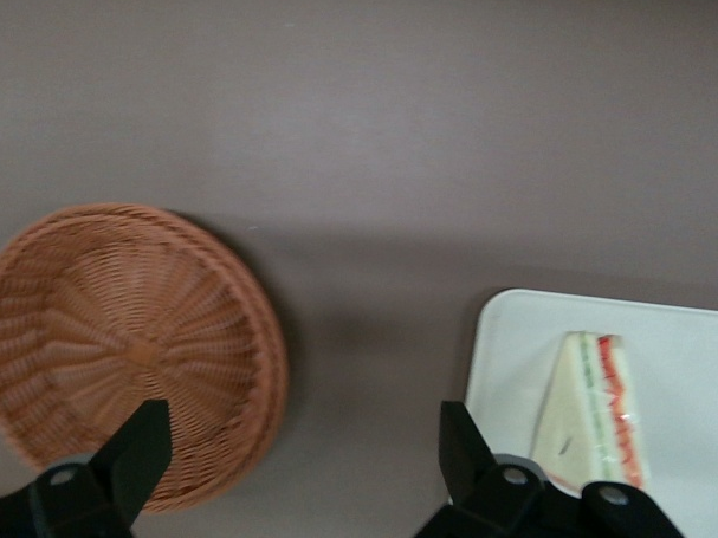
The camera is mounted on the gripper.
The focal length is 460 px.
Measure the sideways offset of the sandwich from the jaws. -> 22.3 cm right
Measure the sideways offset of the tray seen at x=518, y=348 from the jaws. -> 18.0 cm right
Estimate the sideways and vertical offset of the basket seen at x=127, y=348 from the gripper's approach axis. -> 19.9 cm left; 8.1 cm down
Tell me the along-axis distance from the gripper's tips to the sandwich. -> 20.9 cm
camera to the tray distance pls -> 43.4 cm
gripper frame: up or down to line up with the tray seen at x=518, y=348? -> down
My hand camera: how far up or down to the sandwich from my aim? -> 11.0 cm down
